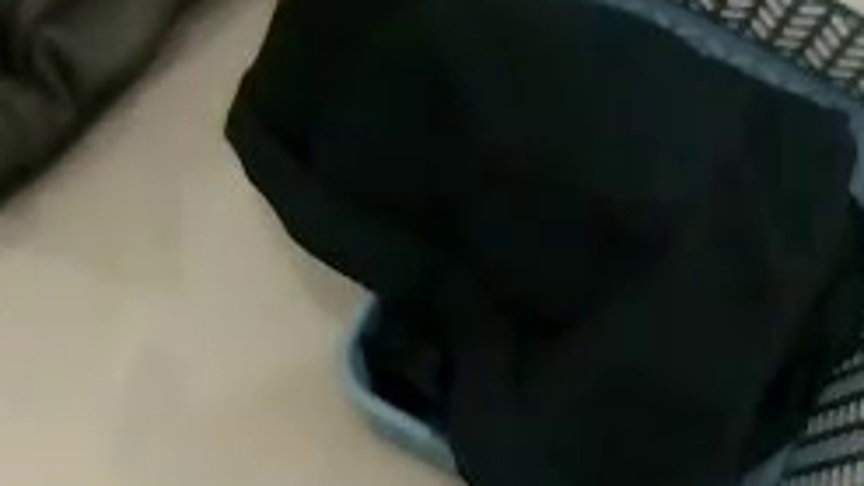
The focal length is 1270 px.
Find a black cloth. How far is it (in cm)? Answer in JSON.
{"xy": [613, 239], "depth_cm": 43.8}
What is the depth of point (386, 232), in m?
0.473
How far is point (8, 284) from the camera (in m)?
0.587
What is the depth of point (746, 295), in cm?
46.7
